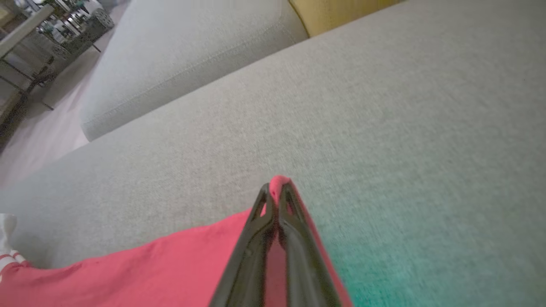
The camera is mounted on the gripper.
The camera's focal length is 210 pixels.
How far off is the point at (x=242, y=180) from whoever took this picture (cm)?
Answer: 16.8 centimeters.
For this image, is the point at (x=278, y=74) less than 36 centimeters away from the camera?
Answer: Yes.
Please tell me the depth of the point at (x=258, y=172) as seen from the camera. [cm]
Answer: 16.7 centimeters.
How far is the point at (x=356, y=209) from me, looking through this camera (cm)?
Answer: 13.1 centimeters.
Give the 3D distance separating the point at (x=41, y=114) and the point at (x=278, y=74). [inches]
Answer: 95.3 inches.
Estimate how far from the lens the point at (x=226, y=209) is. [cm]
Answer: 15.9 centimeters.
